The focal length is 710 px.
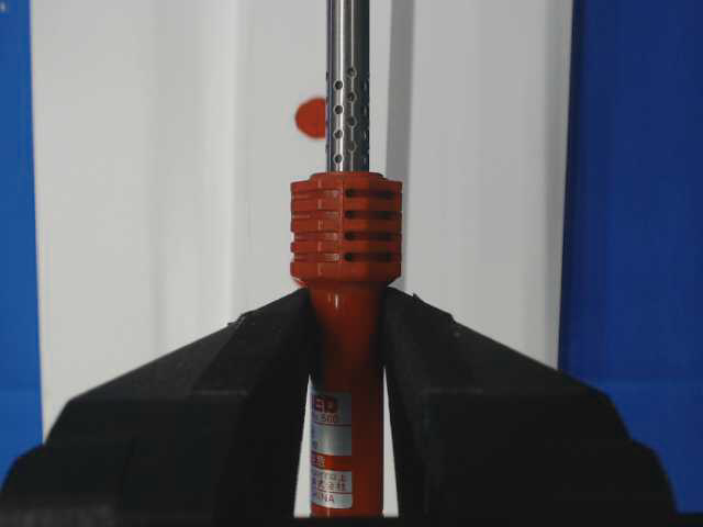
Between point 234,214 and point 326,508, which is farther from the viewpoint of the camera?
point 234,214

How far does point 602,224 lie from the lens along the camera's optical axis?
316 mm

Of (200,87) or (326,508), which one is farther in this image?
(200,87)

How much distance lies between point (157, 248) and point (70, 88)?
0.239 feet

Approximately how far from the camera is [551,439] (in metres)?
0.074

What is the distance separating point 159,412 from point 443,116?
25.0cm

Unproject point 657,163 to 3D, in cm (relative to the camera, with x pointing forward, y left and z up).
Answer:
(31.6, -13.7, 4.9)

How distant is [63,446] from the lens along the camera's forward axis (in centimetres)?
7.1

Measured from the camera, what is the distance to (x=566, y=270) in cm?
31.6

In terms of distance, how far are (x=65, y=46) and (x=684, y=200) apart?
272 millimetres

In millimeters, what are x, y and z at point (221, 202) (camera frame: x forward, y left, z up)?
(298, 53, 30)

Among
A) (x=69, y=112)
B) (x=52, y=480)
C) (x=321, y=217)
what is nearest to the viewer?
(x=52, y=480)

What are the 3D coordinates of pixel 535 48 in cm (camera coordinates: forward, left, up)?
(30.6, -8.1, 9.7)

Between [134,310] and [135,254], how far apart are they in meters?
0.024

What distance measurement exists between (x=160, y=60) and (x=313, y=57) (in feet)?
0.204

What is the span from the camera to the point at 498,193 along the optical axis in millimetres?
309

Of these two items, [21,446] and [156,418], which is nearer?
[156,418]

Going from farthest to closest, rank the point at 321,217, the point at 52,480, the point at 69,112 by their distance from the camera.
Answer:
the point at 69,112 → the point at 321,217 → the point at 52,480

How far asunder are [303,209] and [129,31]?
0.179 m

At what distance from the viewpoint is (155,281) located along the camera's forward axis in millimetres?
299

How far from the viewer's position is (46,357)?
0.975 ft

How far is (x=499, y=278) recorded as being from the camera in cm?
31.3

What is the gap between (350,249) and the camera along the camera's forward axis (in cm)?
14.5
